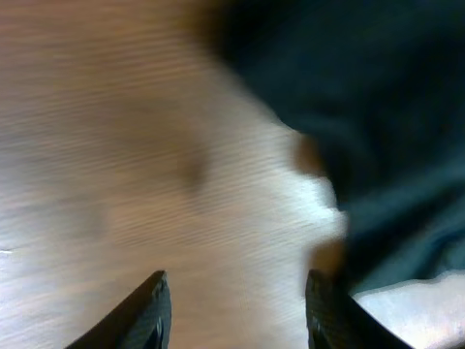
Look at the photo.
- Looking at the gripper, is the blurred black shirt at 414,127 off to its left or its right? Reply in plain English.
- In the photo, the blurred black shirt at 414,127 is found to the right of the gripper.
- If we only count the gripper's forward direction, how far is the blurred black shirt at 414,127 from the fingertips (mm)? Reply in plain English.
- The axial distance from the jaws to the blurred black shirt at 414,127 is 49 mm.
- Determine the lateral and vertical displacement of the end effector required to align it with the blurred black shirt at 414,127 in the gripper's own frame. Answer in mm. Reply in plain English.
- The alignment correction needed for the blurred black shirt at 414,127 in the gripper's frame is 70 mm to the right and 35 mm up.
